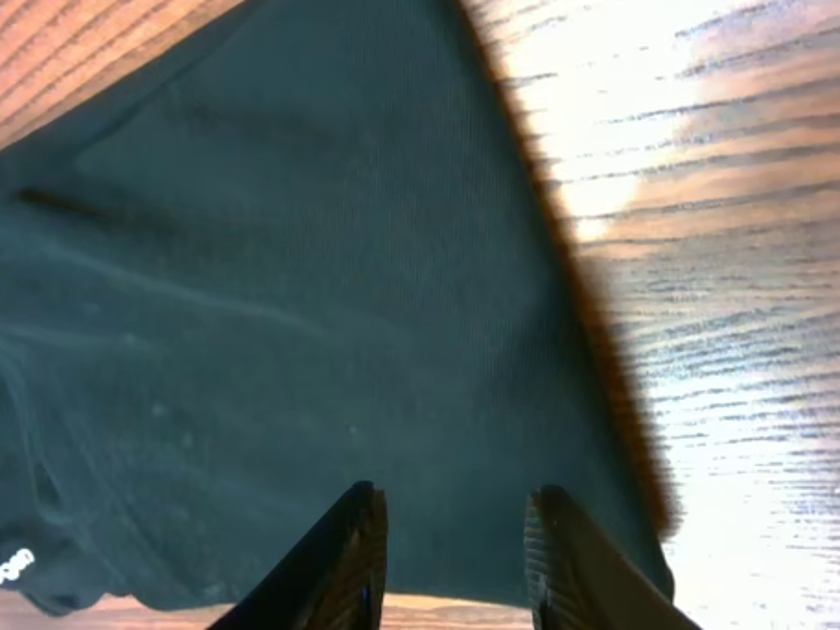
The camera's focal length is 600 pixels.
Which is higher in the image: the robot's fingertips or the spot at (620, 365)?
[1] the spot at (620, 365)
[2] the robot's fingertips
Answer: 1
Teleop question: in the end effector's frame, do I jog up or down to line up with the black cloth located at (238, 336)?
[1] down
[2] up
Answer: 1
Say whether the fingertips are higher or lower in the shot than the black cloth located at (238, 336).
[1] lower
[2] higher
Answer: 1
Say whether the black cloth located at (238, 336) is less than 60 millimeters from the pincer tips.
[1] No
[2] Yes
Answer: 1
